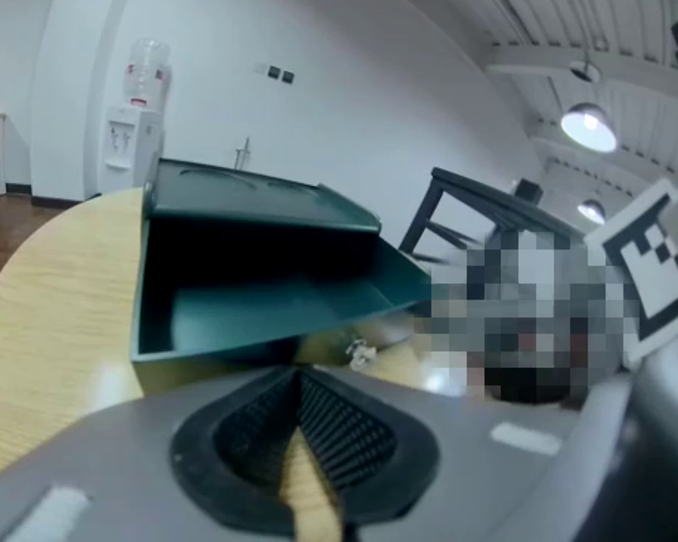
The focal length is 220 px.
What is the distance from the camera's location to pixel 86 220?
135 mm

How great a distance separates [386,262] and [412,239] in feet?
2.396

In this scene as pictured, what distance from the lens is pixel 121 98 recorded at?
740 mm

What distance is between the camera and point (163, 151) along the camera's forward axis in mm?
1177

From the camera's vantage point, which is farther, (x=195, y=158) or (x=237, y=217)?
(x=195, y=158)

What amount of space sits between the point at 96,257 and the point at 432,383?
30.2cm

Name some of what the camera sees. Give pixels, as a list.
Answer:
- drawer (260,300)
- water dispenser (133,123)

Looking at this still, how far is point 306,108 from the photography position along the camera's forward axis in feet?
4.920

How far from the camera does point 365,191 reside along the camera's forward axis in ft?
7.102

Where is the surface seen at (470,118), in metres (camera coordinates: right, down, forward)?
(1.620, -1.734, 2.211)

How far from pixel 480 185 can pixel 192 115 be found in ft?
5.793

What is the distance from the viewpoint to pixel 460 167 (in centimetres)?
255.9

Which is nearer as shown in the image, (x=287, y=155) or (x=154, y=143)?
(x=154, y=143)

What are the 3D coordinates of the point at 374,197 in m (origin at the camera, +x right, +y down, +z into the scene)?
(0.378, -0.753, 2.253)

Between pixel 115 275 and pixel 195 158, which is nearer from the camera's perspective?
pixel 115 275

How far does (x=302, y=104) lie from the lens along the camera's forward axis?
146.5 cm

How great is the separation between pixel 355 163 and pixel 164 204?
2086 mm

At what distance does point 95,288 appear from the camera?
0.097 meters
